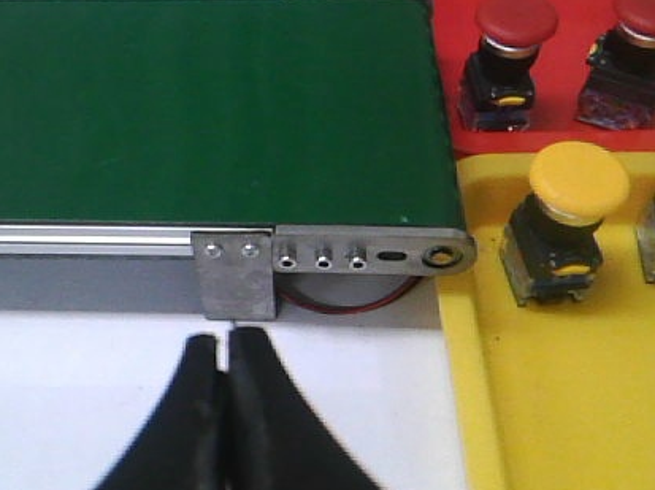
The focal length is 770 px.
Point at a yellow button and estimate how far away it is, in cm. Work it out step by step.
Location: (576, 176)
Edge pixels: (548, 145), (608, 213)
Apparent size = sqrt((608 - 548)^2 + (213 - 145)^2) = 91 px
Physical size ≈ 3.6 cm
Depth = focal length * physical size / apparent size = 770 * 3.6 / 91 = 30.5 cm
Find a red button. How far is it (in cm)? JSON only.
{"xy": [516, 18], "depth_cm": 37.1}
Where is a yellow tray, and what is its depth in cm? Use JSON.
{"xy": [597, 401], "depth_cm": 32.5}
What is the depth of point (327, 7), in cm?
39.9
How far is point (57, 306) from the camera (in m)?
0.380
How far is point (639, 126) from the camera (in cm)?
41.0
